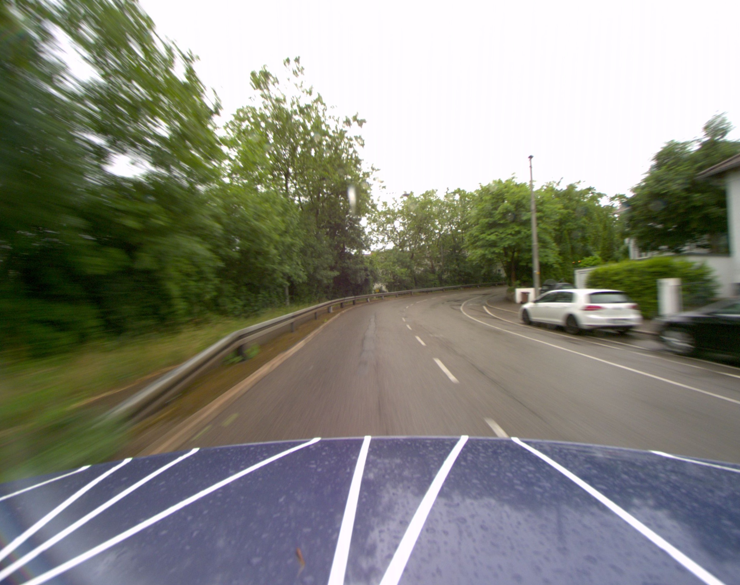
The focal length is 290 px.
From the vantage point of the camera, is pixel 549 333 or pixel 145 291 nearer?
pixel 145 291

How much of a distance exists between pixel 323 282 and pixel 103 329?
1508 cm

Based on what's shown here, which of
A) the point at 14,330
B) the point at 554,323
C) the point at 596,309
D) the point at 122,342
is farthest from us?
the point at 554,323

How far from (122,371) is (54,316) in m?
1.99

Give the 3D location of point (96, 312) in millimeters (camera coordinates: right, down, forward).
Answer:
(-6313, 469, 6591)

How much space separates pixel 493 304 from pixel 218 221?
21271 millimetres

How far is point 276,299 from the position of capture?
17328 millimetres

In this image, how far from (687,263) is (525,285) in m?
10.9

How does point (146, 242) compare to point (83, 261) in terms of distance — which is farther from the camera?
point (146, 242)

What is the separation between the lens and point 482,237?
2233 centimetres

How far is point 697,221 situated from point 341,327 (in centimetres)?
2378

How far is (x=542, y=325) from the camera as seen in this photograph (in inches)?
418

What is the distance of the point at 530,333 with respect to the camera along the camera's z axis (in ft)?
35.0

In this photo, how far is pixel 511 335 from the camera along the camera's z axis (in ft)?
33.7

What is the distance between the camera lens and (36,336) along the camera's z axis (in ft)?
16.1

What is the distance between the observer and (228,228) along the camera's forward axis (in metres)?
10.3

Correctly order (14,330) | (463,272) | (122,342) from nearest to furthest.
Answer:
(14,330)
(122,342)
(463,272)

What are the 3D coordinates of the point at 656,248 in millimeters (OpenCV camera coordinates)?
(21408, -3253, 21573)

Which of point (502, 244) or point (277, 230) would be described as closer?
point (277, 230)

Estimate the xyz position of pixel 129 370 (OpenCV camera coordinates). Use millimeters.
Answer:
(-4445, 1429, 5269)

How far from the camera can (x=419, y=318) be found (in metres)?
16.5

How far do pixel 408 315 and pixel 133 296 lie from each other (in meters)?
13.5

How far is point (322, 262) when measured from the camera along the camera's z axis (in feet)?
69.2
